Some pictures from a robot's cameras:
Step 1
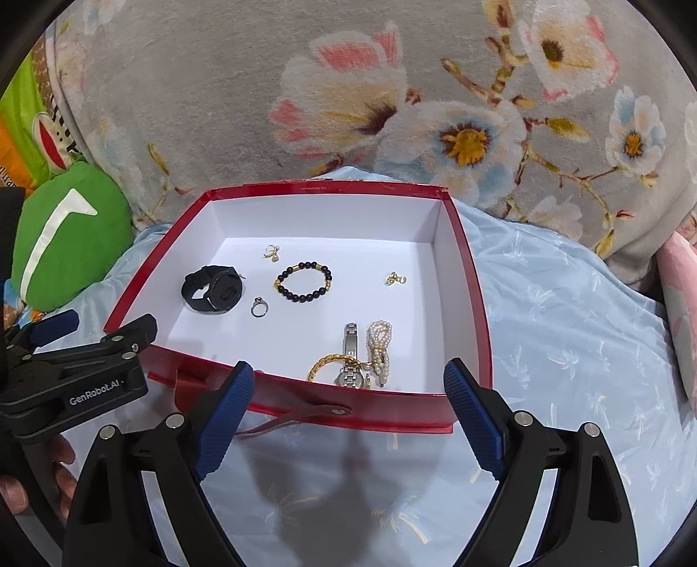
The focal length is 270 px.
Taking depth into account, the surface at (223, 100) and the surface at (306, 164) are 6.2 inches apart.
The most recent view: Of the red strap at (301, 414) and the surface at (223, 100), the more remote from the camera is the surface at (223, 100).
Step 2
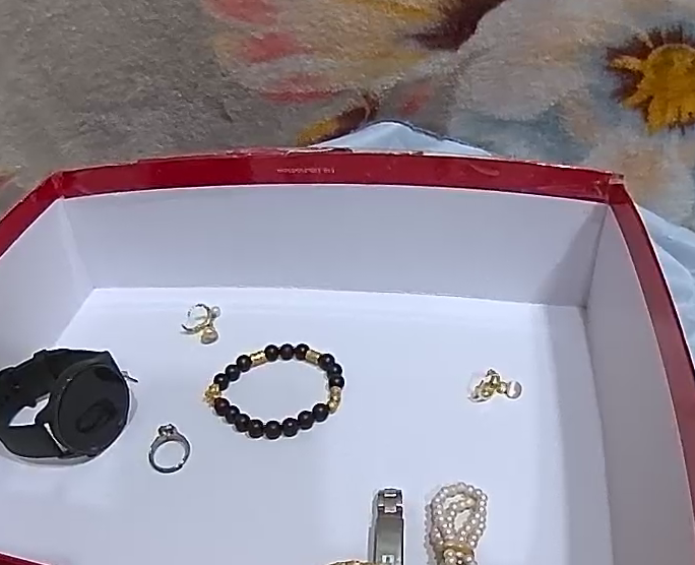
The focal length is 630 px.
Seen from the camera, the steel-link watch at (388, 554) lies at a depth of 8.9 inches.
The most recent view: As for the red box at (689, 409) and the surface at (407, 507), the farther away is the surface at (407, 507).
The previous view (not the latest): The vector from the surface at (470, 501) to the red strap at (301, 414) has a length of 6.2 inches.
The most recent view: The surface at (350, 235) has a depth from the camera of 13.7 inches.
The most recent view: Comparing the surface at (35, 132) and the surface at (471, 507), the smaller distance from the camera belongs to the surface at (471, 507).
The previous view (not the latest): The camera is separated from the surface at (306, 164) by 13.8 inches.
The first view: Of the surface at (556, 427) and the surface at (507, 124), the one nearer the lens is the surface at (556, 427).
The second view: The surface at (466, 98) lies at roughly 14.1 inches from the camera.
